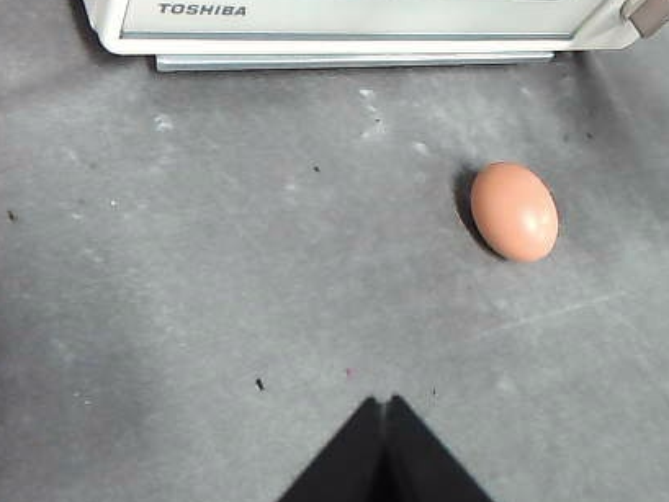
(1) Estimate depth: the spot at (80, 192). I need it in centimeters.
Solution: Close to 33 centimeters.
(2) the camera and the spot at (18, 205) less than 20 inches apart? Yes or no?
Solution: yes
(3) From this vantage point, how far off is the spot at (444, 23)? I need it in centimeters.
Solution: The depth is 42 centimeters.
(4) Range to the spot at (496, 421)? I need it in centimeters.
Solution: Roughly 37 centimeters from the viewpoint.
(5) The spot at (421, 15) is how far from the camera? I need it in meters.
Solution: 0.40 meters from the camera.
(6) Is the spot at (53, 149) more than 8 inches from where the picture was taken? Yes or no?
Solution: yes
